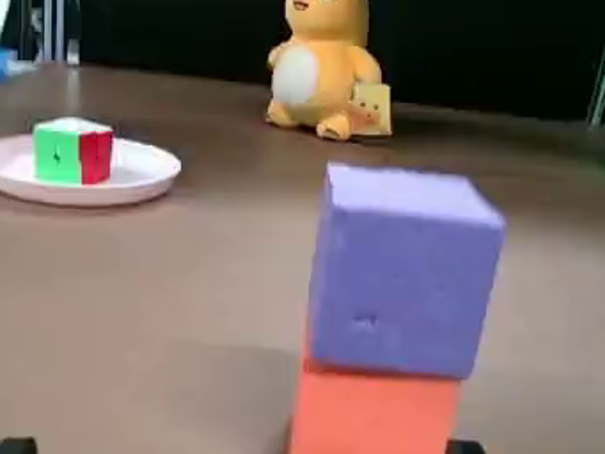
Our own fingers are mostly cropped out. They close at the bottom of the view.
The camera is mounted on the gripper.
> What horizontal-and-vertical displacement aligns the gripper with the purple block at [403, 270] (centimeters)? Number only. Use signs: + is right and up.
4.8, 2.4
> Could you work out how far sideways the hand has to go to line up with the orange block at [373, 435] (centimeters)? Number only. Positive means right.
4.1
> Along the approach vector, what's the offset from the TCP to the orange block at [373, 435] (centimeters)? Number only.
10.3
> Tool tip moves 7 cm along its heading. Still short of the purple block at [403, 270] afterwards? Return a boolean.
true
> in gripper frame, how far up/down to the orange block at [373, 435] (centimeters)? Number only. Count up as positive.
-4.3
